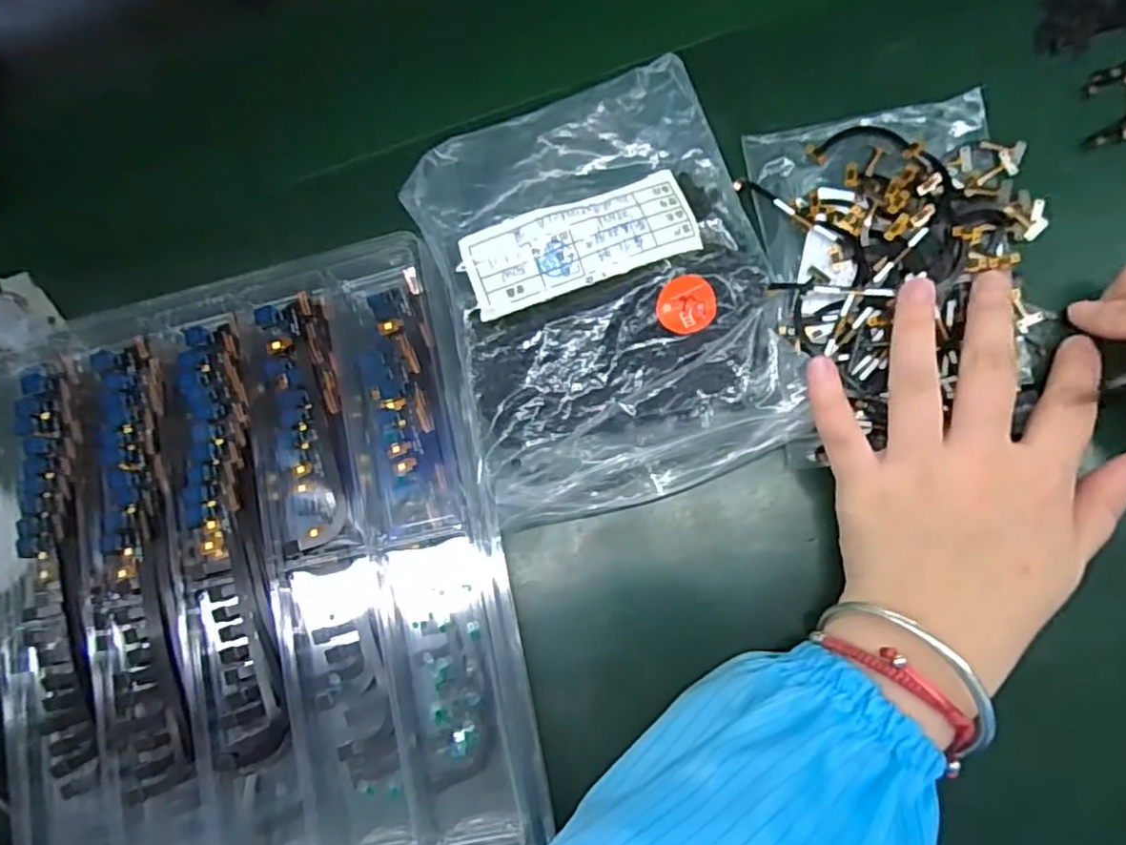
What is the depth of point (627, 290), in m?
0.252
